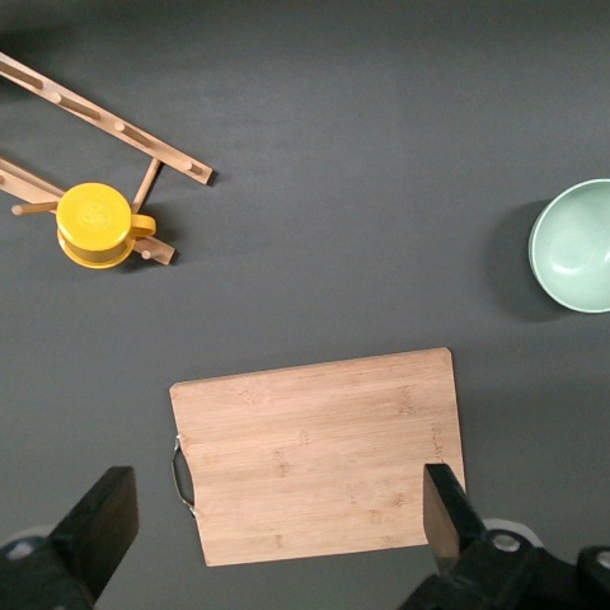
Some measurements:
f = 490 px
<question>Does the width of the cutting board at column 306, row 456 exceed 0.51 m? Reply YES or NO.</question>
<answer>NO</answer>
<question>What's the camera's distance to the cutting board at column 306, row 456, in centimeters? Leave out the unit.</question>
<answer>58.9</answer>
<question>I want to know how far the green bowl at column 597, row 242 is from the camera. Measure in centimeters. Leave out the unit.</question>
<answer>53.6</answer>
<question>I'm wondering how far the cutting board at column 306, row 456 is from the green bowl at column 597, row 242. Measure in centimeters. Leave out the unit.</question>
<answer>40.9</answer>
